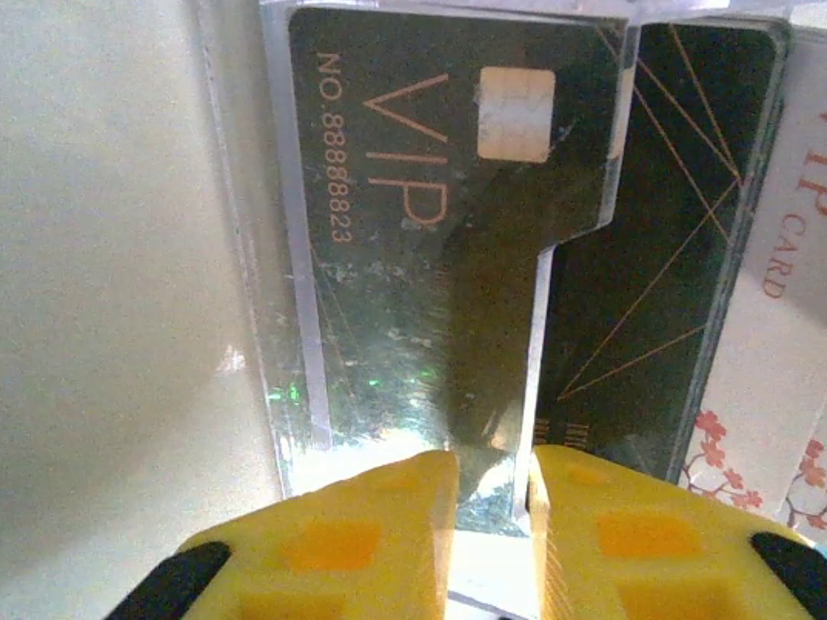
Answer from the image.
What distance is the stand at (234, 190) from the robot's fingertips? From the end effector fingertips to the stand at (234, 190) it is 0.056 m.
